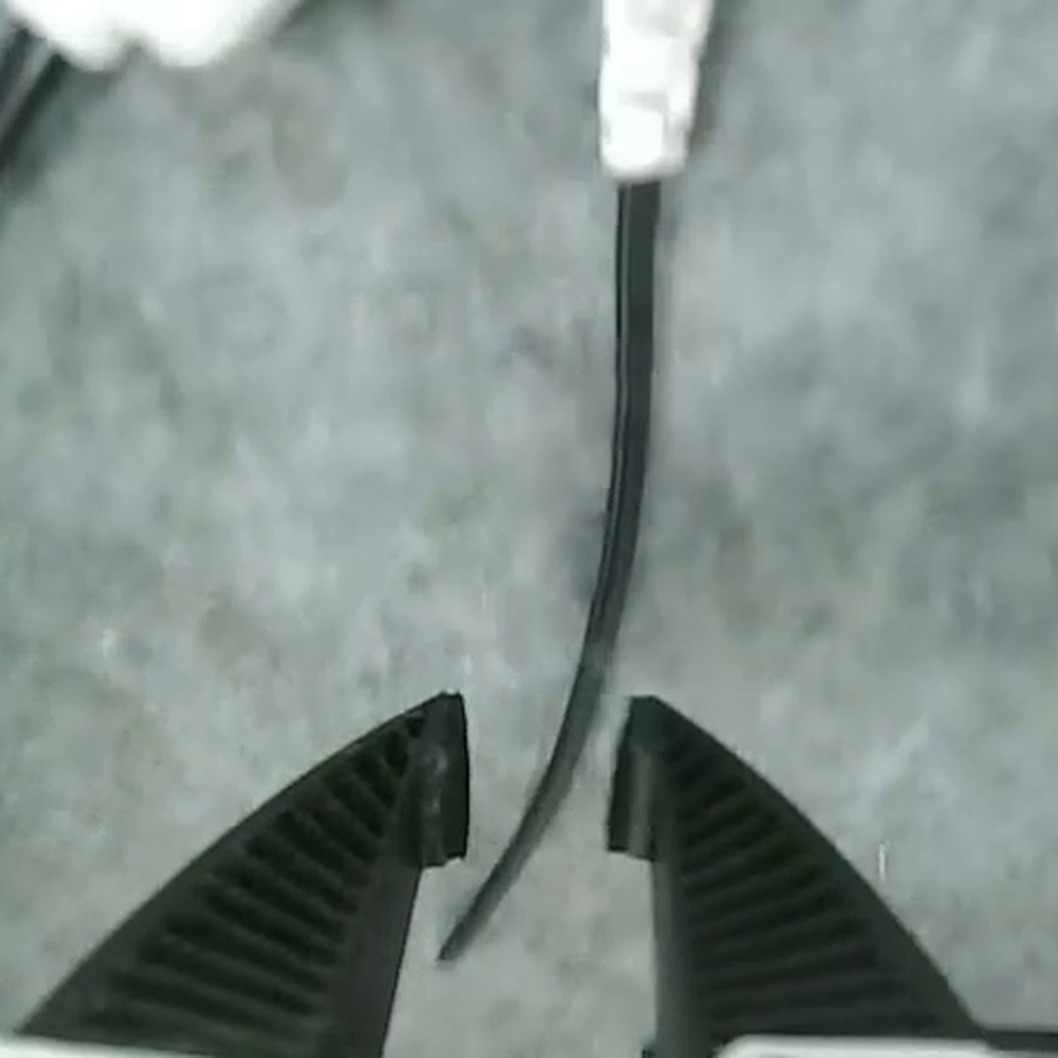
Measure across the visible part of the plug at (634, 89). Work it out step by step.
Physical span ≈ 1.0 cm
Edges: (598, 87), (696, 93)
Span in the image = √((696 - 598)² + (93 - 87)²) = 98 px
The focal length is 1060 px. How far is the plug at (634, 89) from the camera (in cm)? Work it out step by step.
Distance = focal length · physical span / span in the image = 1060 · 1.0 / 98 = 10.8 cm
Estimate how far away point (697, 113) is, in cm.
11.4
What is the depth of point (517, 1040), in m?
0.195
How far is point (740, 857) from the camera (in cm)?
10.1
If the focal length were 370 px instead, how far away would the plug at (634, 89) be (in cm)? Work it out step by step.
Distance = focal length · physical span / span in the image = 370 · 1.0 / 98 = 3.8 cm
